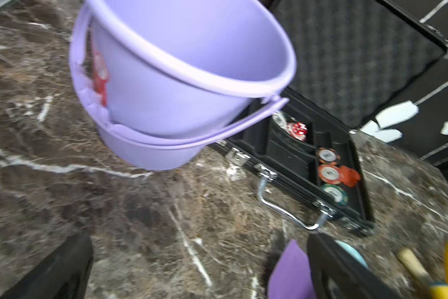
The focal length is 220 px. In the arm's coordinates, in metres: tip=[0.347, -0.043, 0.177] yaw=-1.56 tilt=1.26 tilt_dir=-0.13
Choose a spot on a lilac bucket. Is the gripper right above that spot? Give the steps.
Lilac bucket: pixel (177, 43)
Going straight down, the gripper lands at: (124, 296)
Error right in the picture: about -0.002 m
Error up in the picture: about 0.265 m
Picture right, in the arm's axes = (cos(yaw), sin(yaw)) = (cos(-1.56), sin(-1.56)) = (0.011, -1.000)
Picture up, in the arm's axes = (-sin(yaw), cos(yaw)) = (1.000, 0.011)
Move = error right * picture right + error up * picture up = -0.002 * (0.011, -1.000) + 0.265 * (1.000, 0.011) = (0.265, 0.005) m
New position = tip + move = (0.347, -0.043) + (0.265, 0.005) = (0.612, -0.038) m
Distance to move = sqrt(0.265^2 + 0.005^2) = 0.265 m
Lined up (within 0.02 m)? 0.265 >= 0.02, so no
